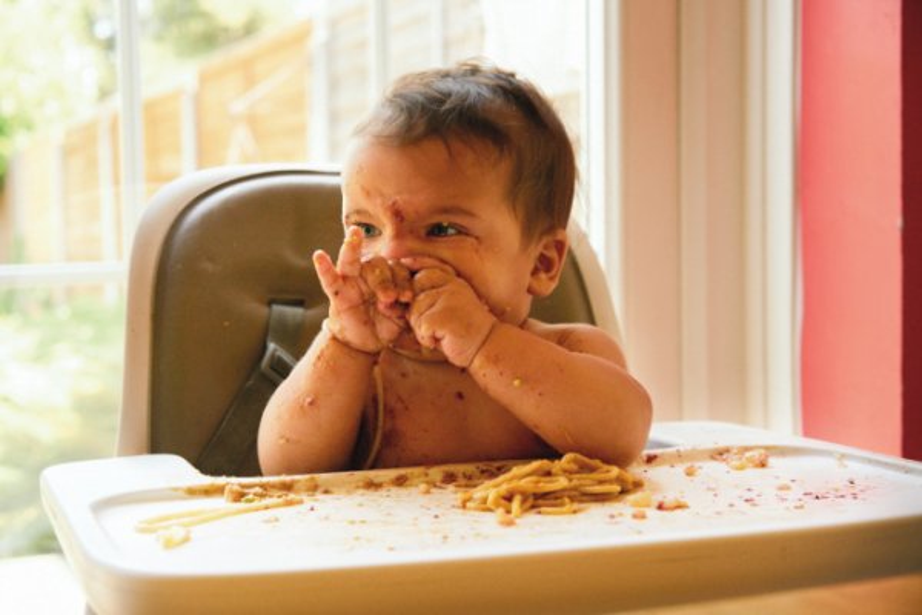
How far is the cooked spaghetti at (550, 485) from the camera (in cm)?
78.4
